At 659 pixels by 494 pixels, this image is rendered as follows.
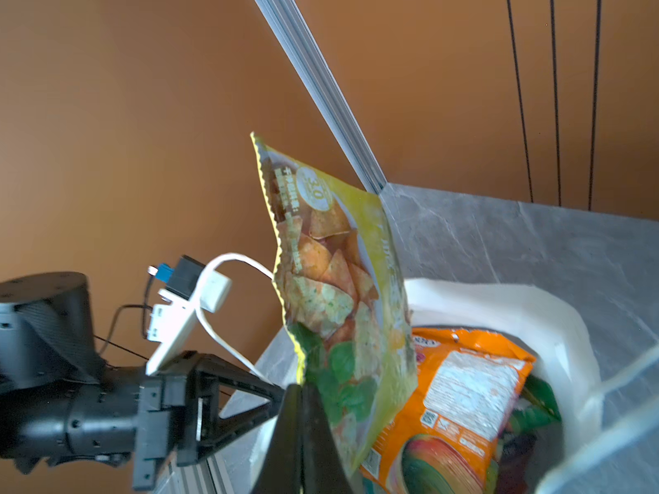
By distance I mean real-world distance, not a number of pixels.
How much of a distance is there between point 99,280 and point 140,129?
0.816 feet

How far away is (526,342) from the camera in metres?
0.243

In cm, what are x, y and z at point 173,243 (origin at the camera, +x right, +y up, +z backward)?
(-29.7, 0.6, -49.6)

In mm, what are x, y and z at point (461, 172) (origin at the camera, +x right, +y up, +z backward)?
(255, 139, -572)

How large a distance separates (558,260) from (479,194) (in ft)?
0.600

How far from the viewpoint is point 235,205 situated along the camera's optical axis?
552mm

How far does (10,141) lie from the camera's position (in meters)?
0.330

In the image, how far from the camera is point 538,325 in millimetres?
203

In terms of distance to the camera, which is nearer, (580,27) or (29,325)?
(29,325)

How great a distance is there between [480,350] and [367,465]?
5.65 inches

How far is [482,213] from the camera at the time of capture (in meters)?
0.564

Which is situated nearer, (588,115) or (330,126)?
(588,115)

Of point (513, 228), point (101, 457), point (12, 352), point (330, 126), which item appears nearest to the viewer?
point (12, 352)

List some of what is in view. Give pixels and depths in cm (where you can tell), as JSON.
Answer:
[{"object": "yellow snack packet", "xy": [338, 274]}, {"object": "orange snack packet", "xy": [465, 385], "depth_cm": 25.6}]

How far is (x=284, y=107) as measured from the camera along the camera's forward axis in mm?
561

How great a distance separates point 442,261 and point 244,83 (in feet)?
1.602

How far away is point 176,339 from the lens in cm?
21.1

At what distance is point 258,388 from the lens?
0.236 meters
